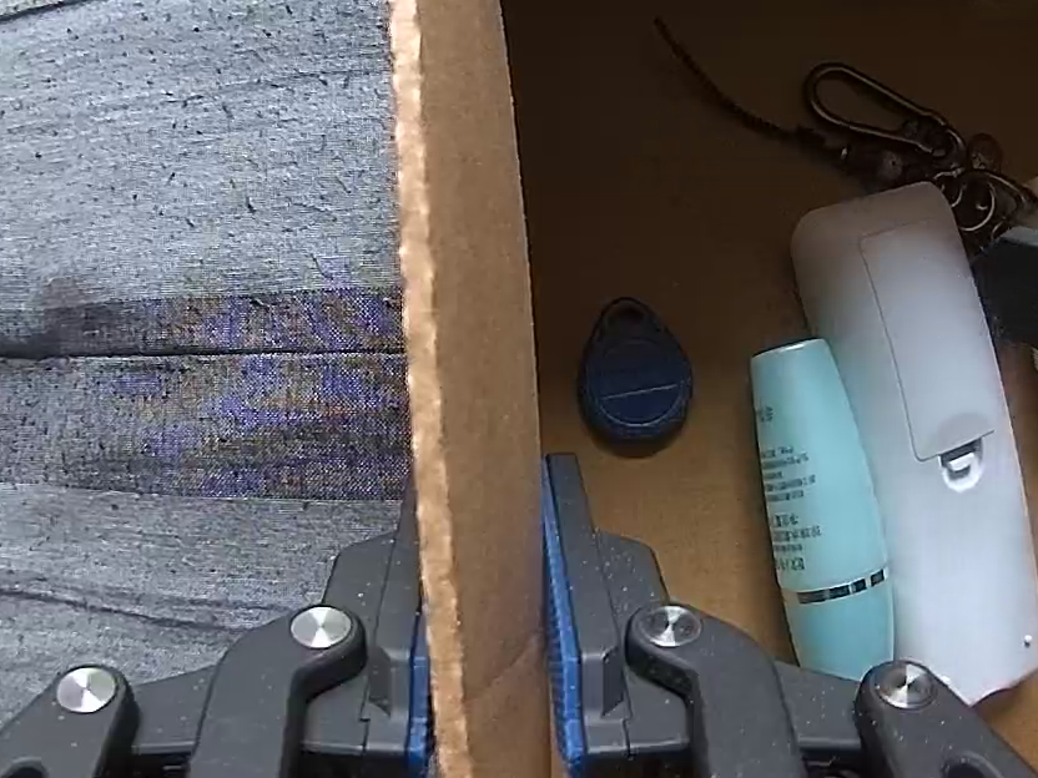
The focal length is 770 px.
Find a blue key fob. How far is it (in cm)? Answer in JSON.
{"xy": [635, 379], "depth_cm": 17.8}
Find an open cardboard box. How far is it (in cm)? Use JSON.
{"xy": [449, 166], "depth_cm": 8.7}
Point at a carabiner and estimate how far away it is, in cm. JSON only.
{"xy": [888, 130], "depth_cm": 18.8}
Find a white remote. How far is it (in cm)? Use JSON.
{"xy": [926, 403], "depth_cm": 15.4}
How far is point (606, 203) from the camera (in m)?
0.19
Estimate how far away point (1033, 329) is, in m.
0.15
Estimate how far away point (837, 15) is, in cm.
19.7
